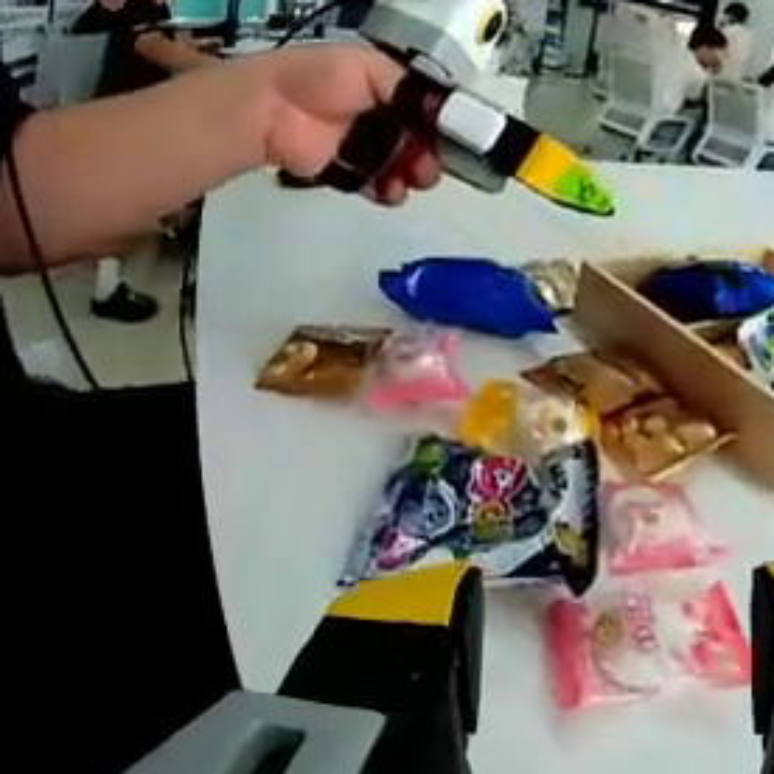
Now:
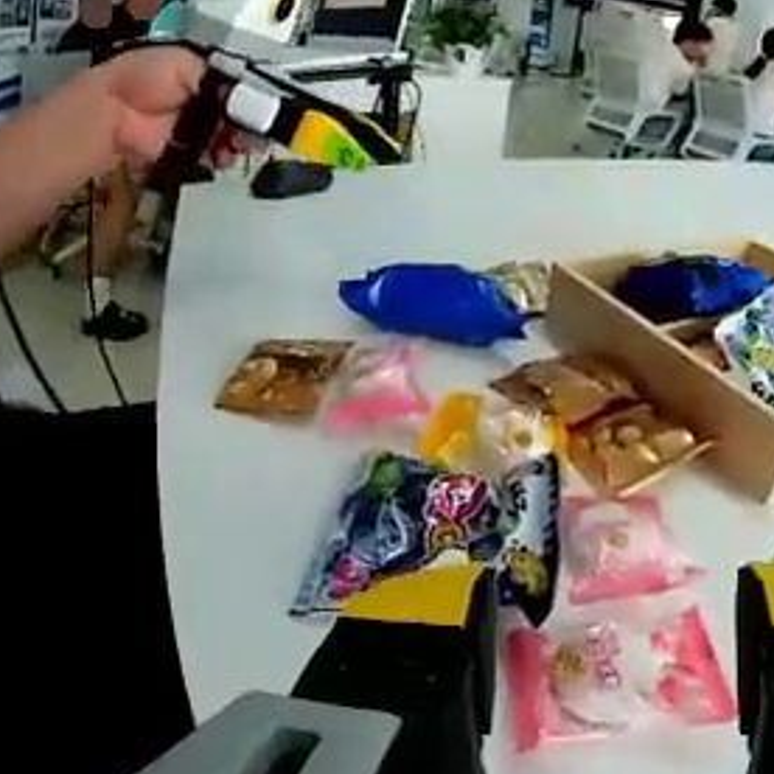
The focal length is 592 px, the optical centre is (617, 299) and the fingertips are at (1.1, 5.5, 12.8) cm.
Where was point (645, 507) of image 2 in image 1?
[673, 492]
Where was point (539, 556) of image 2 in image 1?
[580, 532]
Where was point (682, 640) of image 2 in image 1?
[711, 611]
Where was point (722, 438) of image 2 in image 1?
[741, 432]
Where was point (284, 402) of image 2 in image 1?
[325, 384]
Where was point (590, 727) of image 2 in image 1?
[626, 690]
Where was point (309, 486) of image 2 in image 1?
[354, 464]
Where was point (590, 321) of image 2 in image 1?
[617, 318]
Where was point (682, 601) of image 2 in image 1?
[709, 578]
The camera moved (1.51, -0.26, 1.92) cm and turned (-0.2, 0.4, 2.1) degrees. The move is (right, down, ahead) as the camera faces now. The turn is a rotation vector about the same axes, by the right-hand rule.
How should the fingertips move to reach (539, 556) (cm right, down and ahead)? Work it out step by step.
Same point in image 1: (580, 532)
Lens distortion: too large to triangulate
Depth by eye ≈ 18.5 cm
Right of the camera ≈ -2.6 cm
Down from the camera ≈ 8.7 cm
Offset = (right, down, depth) − fingertips = (-2.6, 8.7, 18.5) − (1.1, 5.5, 12.8) = (-3.7, 3.2, 5.7) cm
Is that point where the fingertips would close? no
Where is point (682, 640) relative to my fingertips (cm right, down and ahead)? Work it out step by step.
Same point in image 1: (711, 611)
Lens distortion: too large to triangulate
Depth by eye ≈ 17.0 cm
Right of the camera ≈ 2.1 cm
Down from the camera ≈ 11.2 cm
Offset = (right, down, depth) − fingertips = (2.1, 11.2, 17.0) − (1.1, 5.5, 12.8) = (1.0, 5.7, 4.2) cm
Is that point where the fingertips would close? no
